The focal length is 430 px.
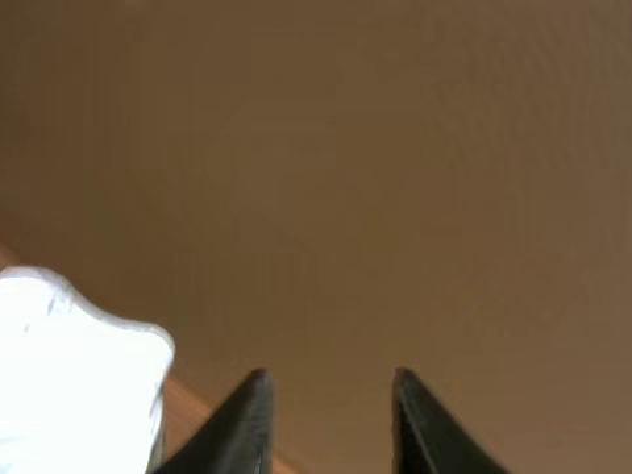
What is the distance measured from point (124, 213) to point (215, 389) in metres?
0.191

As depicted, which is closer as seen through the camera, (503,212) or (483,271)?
(503,212)

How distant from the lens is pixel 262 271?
33.1cm

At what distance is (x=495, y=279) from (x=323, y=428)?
22.9 cm

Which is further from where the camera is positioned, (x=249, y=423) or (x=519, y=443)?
(x=519, y=443)

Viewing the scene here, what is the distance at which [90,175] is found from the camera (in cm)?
32.1

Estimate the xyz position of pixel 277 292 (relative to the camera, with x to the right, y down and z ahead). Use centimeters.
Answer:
(-3.0, 4.4, 33.8)

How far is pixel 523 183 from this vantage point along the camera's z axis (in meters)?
0.252

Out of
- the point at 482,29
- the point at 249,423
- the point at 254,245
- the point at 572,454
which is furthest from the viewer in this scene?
the point at 572,454

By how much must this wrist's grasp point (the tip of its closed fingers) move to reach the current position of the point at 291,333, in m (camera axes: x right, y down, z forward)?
(-0.024, 0.046, 0.261)

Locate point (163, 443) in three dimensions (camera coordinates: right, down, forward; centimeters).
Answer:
(-13.1, 17.9, 37.4)

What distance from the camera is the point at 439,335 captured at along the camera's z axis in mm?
322

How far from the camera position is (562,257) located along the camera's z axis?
10.55 inches

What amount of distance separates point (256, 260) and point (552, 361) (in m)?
0.236

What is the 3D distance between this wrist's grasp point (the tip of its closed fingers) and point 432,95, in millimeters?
194

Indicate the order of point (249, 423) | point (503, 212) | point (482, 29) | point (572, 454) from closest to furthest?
point (249, 423) → point (482, 29) → point (503, 212) → point (572, 454)

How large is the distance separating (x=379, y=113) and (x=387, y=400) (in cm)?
24.9

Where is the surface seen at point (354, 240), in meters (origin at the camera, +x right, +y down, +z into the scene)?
(0.027, 0.002, 0.298)

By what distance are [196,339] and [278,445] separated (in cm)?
15.1

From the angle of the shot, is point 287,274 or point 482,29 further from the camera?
point 287,274

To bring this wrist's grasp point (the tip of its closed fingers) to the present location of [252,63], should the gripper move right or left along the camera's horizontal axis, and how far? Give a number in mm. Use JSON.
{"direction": "left", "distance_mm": 41}

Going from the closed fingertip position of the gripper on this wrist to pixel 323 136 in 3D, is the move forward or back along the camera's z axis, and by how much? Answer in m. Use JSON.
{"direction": "forward", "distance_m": 0.171}

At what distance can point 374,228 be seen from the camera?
0.290 m

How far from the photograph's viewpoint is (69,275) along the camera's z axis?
0.381 metres

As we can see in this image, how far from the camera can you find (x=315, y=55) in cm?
24.4

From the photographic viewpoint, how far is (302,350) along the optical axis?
0.363 meters

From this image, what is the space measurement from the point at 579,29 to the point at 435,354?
23.7 cm
